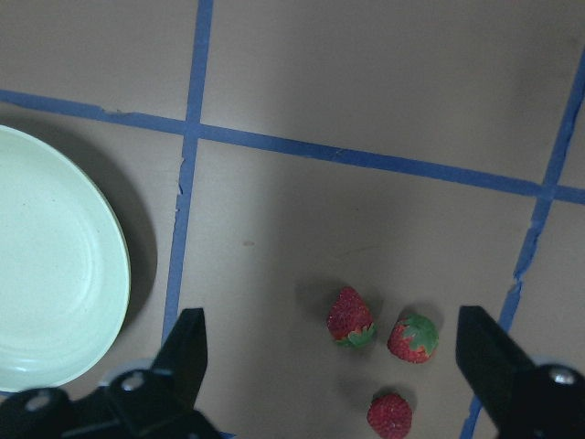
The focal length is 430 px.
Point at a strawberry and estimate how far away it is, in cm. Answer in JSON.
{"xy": [350, 322], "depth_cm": 27.9}
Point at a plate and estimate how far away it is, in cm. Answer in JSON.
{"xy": [64, 251], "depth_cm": 30.5}
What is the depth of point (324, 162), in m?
0.283
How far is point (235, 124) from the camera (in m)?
0.282
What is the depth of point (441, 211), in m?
0.286
